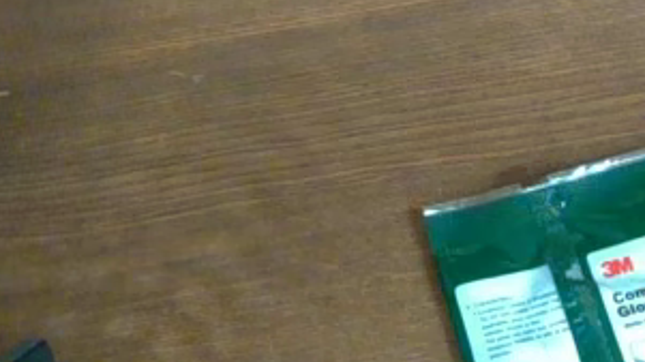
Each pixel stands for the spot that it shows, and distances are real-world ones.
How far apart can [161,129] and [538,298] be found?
0.240 metres

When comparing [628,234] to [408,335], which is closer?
[628,234]

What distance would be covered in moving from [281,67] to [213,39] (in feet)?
0.163

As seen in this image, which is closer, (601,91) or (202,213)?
(601,91)

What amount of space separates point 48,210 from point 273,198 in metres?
0.136

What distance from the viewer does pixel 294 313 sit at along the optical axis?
38.6 centimetres

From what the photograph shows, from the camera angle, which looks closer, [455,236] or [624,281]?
[624,281]

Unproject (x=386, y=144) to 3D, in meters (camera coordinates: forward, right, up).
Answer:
(0.399, 0.038, 0.021)

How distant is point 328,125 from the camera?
41.0cm

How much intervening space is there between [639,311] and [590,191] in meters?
0.066

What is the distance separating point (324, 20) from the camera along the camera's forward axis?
428mm

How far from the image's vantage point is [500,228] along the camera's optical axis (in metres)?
0.365

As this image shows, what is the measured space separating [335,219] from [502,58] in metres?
0.135

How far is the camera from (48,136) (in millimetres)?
447

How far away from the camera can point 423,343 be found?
367 millimetres

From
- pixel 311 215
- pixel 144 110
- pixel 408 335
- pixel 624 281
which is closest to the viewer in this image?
pixel 624 281

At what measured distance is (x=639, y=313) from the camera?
332 mm

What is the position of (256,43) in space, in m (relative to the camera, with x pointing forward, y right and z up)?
(0.434, -0.040, 0.085)

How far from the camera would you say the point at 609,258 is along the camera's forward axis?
0.343m

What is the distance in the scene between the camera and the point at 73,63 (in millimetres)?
458

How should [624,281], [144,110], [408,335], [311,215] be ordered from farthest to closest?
1. [144,110]
2. [311,215]
3. [408,335]
4. [624,281]

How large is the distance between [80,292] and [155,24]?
0.553 ft

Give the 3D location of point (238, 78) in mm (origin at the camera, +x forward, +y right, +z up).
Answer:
(430, -50, 63)
